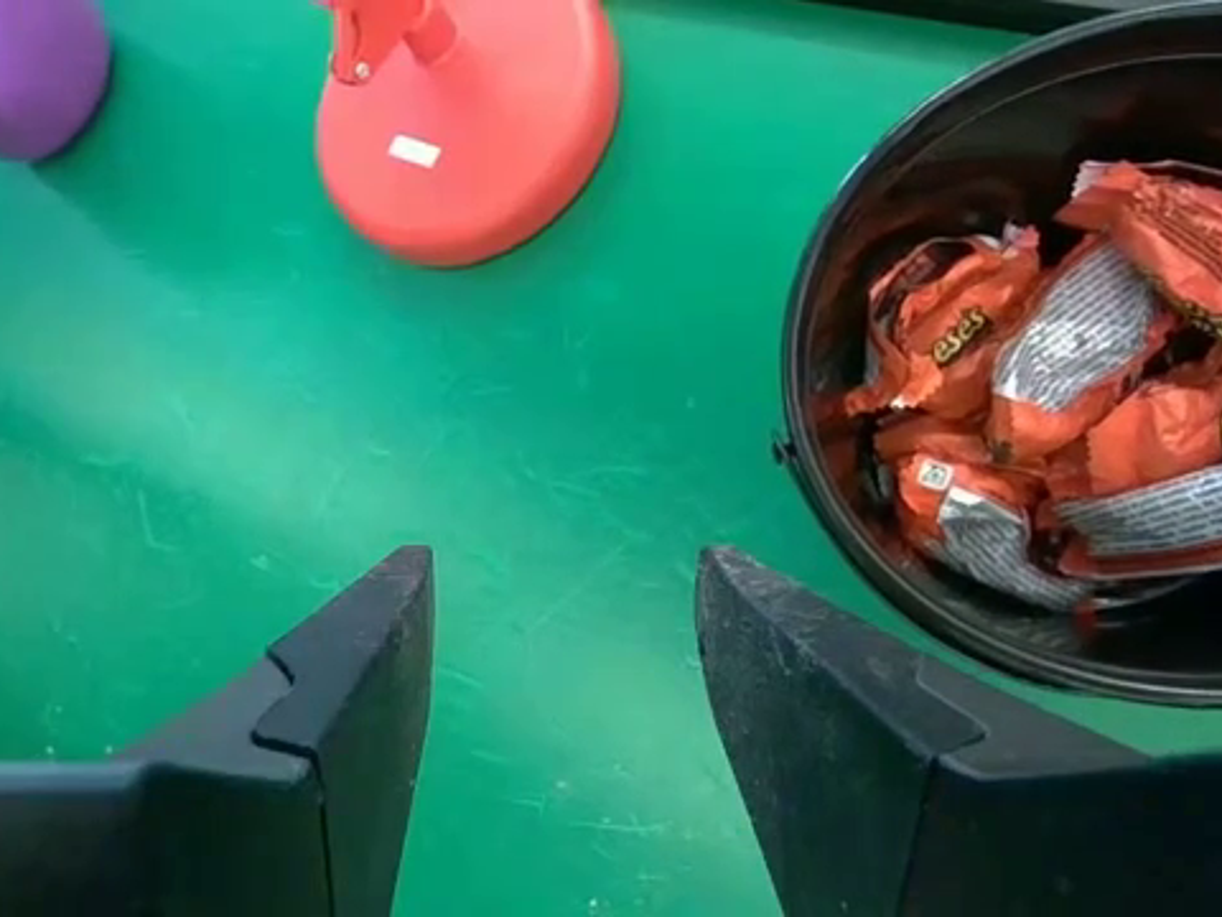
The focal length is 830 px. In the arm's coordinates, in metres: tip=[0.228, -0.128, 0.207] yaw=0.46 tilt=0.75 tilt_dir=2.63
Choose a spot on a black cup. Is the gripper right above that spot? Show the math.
Black cup: at (1075, 383)
Where the gripper would land: (815, 633)
Error right in the image ~ 0.081 m
Error up in the image ~ 0.066 m
Image right, in the arm's axes = (cos(yaw), sin(yaw)) = (cos(0.46), sin(0.46)) = (0.896, 0.444)
Image up, in the arm's axes = (-sin(yaw), cos(yaw)) = (-0.444, 0.896)
Move = error right * image right + error up * image up = 0.081 * (0.896, 0.444) + 0.066 * (-0.444, 0.896) = (0.043, 0.095) m
Target = tip + move = (0.228, -0.128) + (0.043, 0.095) = (0.271, -0.033) m
Length of the move = sqrt(0.043**2 + 0.095**2) = 0.104 m
Lined up (within 0.02 m)? 0.104 >= 0.02, so no
